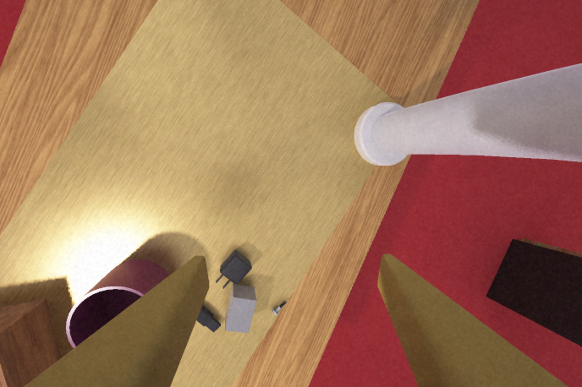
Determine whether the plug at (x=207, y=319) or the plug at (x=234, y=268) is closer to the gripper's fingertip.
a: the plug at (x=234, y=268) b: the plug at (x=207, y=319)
a
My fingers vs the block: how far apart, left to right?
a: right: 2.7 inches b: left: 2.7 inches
b
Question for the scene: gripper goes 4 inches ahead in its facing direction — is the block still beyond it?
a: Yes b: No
a
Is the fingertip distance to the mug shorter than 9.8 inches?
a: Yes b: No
b
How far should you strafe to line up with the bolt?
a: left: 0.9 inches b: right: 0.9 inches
a
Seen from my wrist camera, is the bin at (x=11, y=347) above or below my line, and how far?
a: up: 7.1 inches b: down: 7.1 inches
b
